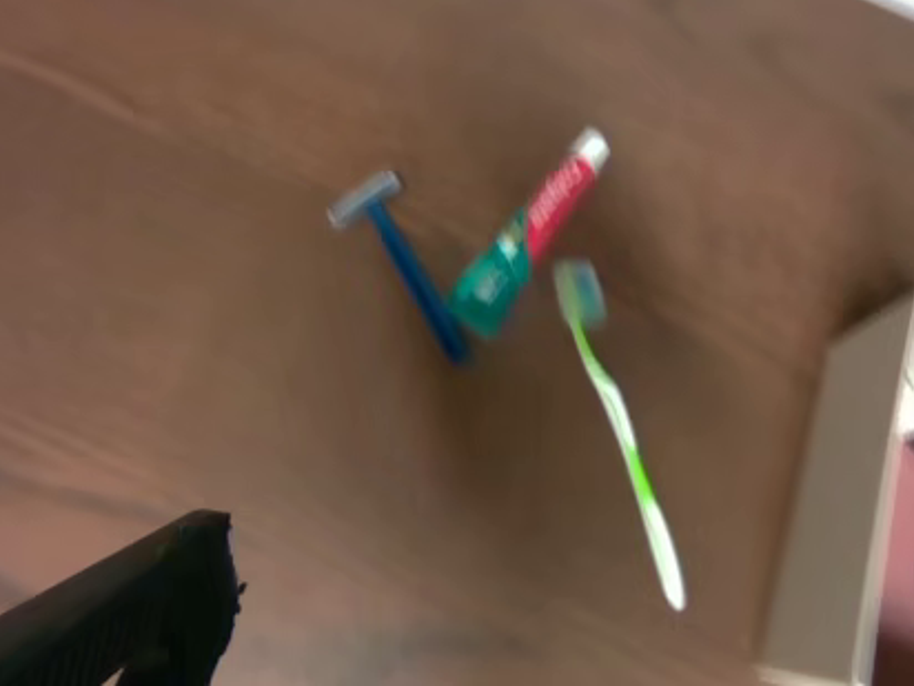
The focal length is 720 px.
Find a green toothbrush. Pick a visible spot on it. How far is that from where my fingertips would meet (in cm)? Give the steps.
Where the fingertips would meet: at (557, 542), depth ≈ 9.5 cm
Green toothbrush: at (575, 278), depth ≈ 41.7 cm
Forward = object depth − fingertip depth = 41.7 − 9.5 = 32.2 cm
Right of the fingertips ≈ 0.7 cm
Down from the fingertips ≈ -3.9 cm
Total distance = √(forward² + right² + down²) = √(32.2² + 0.7² + (-3.9)²) = 32.4 cm
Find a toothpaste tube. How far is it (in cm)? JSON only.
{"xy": [493, 283], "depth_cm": 40.6}
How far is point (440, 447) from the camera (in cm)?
37.5
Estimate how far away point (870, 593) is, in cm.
29.6
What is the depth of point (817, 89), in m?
0.53
